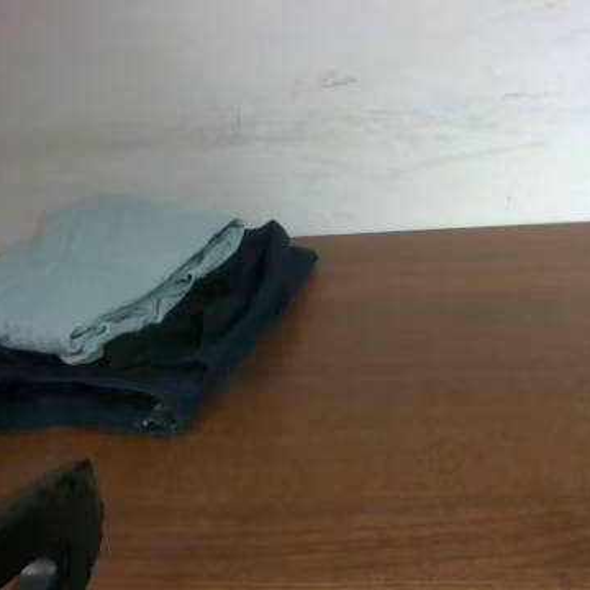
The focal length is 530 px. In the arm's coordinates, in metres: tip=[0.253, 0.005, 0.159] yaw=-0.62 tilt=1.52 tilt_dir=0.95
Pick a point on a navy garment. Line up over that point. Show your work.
Navy garment: pixel (190, 354)
Going straight down, the gripper lands: below the picture
Error right in the picture ≈ -0.125 m
Error up in the picture ≈ 0.230 m
Picture right, in the arm's axes = (cos(yaw), sin(yaw)) = (cos(-0.62), sin(-0.62)) = (0.814, -0.581)
Picture up, in the arm's axes = (-sin(yaw), cos(yaw)) = (0.581, 0.814)
Move = error right × picture right + error up × picture up = -0.125 × (0.814, -0.581) + 0.230 × (0.581, 0.814) = (0.032, 0.260) m
Goal = tip + move = (0.253, 0.005) + (0.032, 0.260) = (0.285, 0.265) m
Length of the move = √(0.032² + 0.260²) = 0.262 m
Lined up before the move (within 0.02 m)? 0.262 ≥ 0.02, so no
